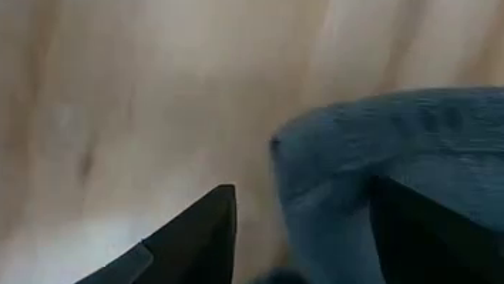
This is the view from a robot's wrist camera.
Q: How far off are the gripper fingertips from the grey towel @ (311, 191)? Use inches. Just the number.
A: 0.4
